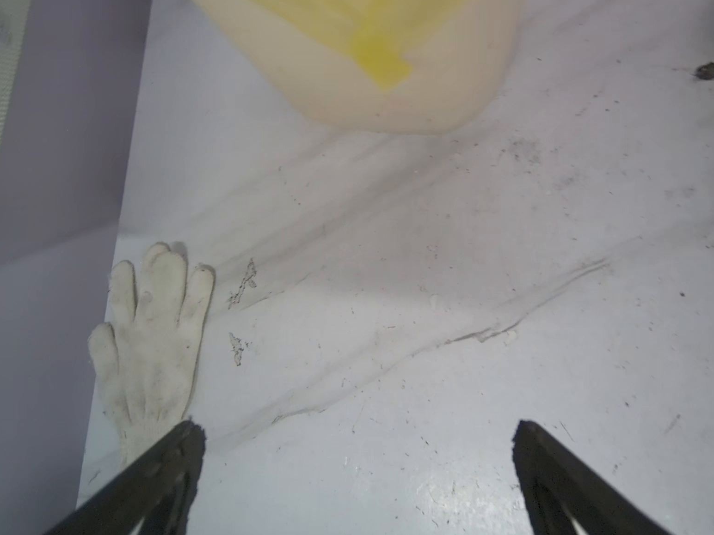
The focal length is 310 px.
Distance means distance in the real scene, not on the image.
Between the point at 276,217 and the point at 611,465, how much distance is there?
0.29 m

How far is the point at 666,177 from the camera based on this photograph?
0.648 feet

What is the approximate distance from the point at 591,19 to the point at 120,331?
1.580ft

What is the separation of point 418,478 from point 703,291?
0.21m

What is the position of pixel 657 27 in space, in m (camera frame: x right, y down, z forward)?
(0.205, -0.154, 0.209)

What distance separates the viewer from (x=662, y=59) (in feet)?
0.68

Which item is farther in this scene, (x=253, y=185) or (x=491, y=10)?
(x=253, y=185)

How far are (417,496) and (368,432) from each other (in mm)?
51

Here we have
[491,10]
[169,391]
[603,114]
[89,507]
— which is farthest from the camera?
[169,391]

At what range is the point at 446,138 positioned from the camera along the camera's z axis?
0.807 ft

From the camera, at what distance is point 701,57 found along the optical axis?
0.654 ft

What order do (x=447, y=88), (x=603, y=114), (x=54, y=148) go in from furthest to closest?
(x=54, y=148), (x=603, y=114), (x=447, y=88)

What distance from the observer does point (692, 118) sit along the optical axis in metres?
0.20

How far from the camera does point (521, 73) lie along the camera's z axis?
23.4cm

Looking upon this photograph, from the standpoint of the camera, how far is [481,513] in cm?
20.7

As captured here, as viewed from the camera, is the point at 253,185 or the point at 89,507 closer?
the point at 89,507

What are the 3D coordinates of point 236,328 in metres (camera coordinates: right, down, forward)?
(-0.110, 0.052, 0.286)

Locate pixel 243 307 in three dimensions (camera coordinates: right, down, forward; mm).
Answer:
(-104, 33, 286)

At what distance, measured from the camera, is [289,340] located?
26.7 cm

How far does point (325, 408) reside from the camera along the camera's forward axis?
0.819 feet

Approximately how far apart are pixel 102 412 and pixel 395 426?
0.30 m

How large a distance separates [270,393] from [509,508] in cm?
18.9
